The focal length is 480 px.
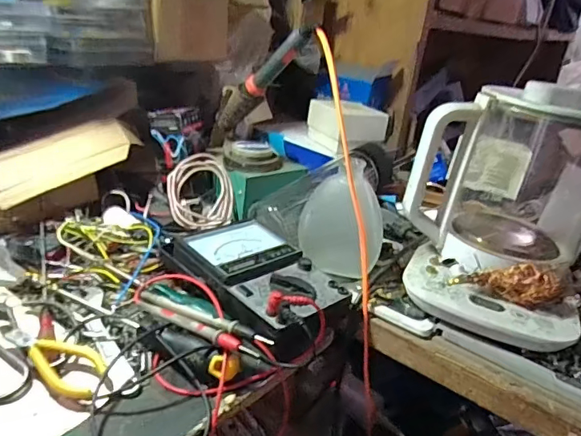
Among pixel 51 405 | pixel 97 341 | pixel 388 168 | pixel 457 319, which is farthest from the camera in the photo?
pixel 388 168

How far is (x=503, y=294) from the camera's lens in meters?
0.480

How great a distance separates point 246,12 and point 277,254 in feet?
1.472

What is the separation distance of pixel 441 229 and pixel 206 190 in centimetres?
32.5

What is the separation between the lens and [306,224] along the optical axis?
1.801 feet

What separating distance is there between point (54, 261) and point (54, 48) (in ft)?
0.775

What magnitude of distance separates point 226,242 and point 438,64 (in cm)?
130.1

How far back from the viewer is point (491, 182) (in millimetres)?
657

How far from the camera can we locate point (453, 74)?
1.600 metres

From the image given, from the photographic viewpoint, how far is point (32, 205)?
55.3 cm

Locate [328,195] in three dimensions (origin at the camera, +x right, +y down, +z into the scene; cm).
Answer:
(4.2, -2.5, 54.1)

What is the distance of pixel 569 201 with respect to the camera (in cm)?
54.2

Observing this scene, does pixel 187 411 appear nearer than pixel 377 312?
Yes

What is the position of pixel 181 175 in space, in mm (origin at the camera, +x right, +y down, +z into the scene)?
(-137, -54, 605)

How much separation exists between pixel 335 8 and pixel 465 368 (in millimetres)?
826

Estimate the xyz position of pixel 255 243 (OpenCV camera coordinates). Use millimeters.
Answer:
(-39, 28, 536)

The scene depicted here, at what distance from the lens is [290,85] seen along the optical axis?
98.5cm

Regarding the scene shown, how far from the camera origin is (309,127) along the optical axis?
81.1cm

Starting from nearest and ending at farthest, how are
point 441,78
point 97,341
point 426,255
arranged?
1. point 97,341
2. point 426,255
3. point 441,78

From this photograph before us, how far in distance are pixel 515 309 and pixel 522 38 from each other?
1.255 metres

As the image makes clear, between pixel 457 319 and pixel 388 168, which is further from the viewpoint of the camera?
pixel 388 168

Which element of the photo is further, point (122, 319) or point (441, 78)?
point (441, 78)

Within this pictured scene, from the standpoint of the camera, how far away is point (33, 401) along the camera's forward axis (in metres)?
0.372
